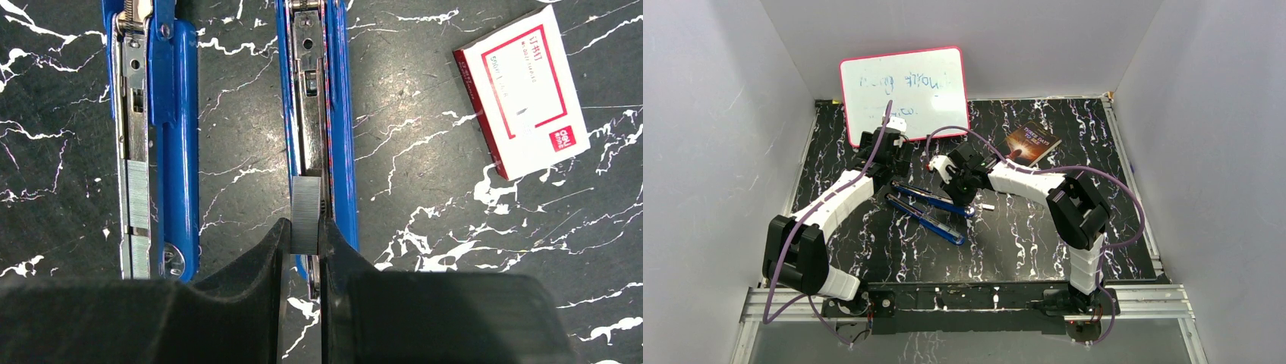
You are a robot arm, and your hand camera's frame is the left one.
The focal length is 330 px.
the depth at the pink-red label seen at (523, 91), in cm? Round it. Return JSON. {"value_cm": 15}
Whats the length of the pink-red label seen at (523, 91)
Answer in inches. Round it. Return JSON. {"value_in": 3}
